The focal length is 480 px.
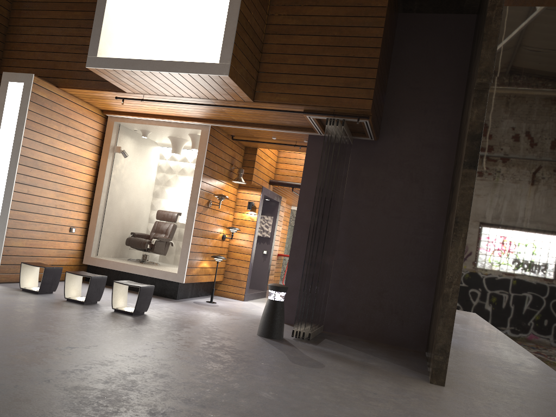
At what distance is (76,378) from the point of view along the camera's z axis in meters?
3.48

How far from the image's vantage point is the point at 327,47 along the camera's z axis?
6311 millimetres

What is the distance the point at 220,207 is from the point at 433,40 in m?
4.54

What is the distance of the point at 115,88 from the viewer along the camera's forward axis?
716cm

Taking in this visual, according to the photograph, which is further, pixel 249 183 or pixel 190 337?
pixel 249 183

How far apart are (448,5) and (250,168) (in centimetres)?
453

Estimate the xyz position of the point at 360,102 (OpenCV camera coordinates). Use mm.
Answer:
(1050, -1662, 6138)

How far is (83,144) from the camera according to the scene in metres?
8.21

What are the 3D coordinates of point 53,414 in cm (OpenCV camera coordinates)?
(-131, 106, 281)

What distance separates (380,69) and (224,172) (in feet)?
11.8

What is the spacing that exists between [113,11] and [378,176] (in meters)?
4.38

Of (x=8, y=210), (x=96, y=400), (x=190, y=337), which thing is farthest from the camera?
(x=8, y=210)

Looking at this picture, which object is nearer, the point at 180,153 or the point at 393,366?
the point at 393,366

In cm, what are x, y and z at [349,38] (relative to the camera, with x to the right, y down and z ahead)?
(93, -252, 624)

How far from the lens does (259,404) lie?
3.57 meters

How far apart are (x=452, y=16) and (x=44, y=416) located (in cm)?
741

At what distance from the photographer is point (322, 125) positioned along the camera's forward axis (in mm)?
7120

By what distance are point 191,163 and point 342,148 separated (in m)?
4.33

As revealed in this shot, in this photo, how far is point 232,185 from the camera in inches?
371

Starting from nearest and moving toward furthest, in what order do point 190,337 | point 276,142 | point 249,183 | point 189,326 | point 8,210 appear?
point 190,337, point 189,326, point 8,210, point 276,142, point 249,183

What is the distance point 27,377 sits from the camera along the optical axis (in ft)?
11.0

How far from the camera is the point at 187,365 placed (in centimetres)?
429

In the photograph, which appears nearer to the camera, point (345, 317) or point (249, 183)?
point (345, 317)
